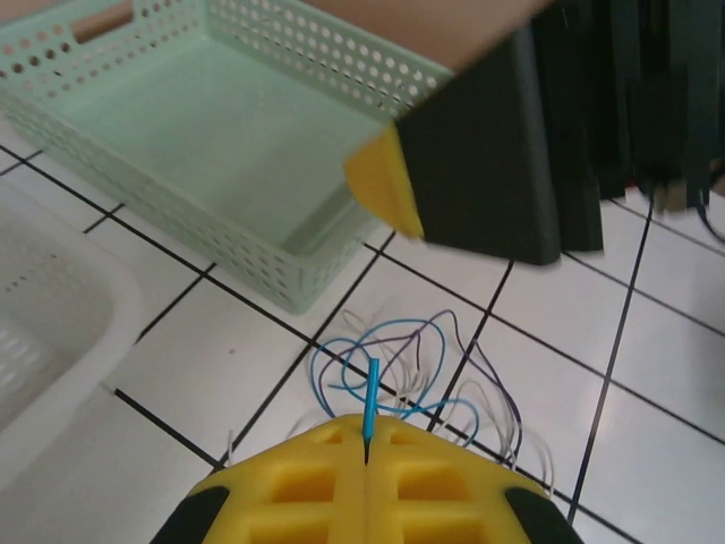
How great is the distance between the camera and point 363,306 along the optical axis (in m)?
0.34

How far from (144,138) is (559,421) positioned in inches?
16.57

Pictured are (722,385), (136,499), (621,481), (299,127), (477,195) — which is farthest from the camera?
(299,127)

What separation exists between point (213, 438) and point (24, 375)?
4.96 inches

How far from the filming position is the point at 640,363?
0.35 m

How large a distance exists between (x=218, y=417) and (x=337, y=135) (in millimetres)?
291

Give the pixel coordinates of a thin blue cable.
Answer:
[373, 391]

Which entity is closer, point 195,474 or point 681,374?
point 195,474

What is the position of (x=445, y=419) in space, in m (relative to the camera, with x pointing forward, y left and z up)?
(0.303, -0.058, -0.098)

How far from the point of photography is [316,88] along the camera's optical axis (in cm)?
48.3

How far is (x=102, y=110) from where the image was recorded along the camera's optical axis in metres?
0.43

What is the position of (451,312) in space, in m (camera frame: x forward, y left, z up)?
(0.352, -0.072, -0.030)

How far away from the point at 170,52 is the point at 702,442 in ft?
1.97

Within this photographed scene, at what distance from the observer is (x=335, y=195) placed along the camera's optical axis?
1.325 ft

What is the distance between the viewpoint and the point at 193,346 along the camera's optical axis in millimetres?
309

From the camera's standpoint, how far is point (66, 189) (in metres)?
0.37

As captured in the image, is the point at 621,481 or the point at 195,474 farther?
the point at 621,481

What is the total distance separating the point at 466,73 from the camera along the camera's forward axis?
0.337 feet
